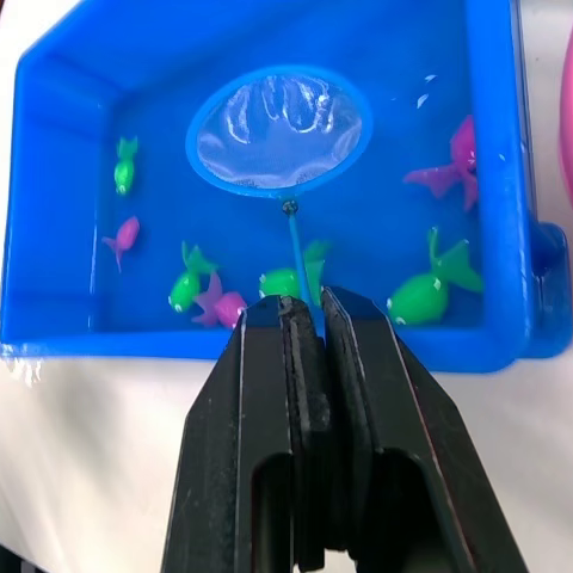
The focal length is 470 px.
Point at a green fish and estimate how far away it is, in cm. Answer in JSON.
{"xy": [185, 289], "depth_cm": 24.8}
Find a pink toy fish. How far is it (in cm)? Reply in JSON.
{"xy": [437, 178], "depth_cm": 17.7}
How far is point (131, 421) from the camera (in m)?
0.296
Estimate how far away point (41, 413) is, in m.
0.369
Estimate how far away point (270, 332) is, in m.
0.074
